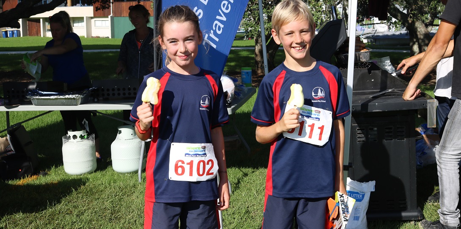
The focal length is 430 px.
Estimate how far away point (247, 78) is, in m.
5.816
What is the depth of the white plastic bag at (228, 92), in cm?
463.7
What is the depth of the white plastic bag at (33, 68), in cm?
483.6
